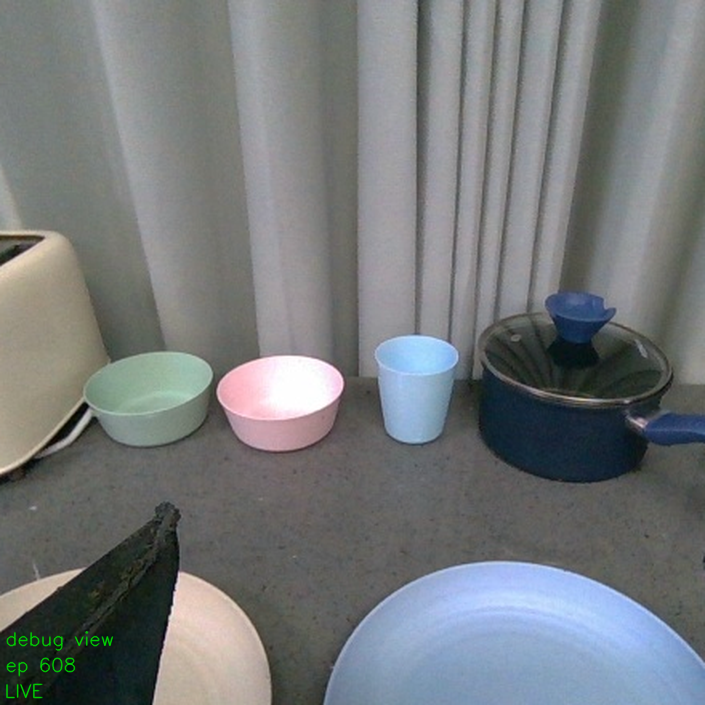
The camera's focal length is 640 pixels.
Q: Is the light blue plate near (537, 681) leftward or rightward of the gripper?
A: right
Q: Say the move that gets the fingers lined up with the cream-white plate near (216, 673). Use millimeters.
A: left by 107 millimetres, down by 259 millimetres
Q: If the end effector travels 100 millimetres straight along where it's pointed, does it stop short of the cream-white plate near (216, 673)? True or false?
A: true
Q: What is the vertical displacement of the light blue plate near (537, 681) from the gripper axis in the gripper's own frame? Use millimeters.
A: down by 272 millimetres
